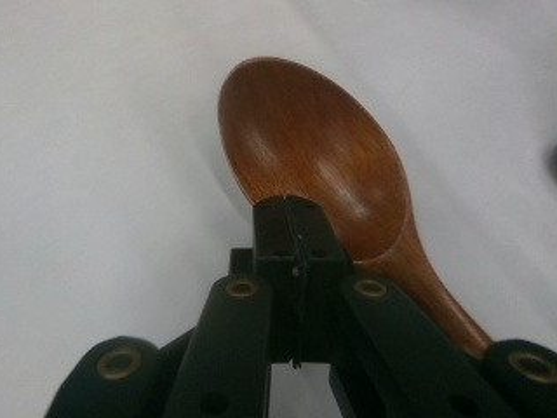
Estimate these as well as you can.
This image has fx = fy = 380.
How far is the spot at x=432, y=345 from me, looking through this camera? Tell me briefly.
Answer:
The spot at x=432, y=345 sits 2.3 in from the camera.
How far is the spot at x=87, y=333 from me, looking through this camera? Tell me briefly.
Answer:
The spot at x=87, y=333 sits 3.9 in from the camera.
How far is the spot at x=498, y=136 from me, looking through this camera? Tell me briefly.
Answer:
The spot at x=498, y=136 sits 5.3 in from the camera.
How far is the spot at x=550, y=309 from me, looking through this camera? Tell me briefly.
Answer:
The spot at x=550, y=309 sits 4.7 in from the camera.
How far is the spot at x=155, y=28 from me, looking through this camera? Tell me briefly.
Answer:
The spot at x=155, y=28 sits 5.2 in from the camera.
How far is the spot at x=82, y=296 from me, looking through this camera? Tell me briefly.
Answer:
The spot at x=82, y=296 sits 4.0 in from the camera.
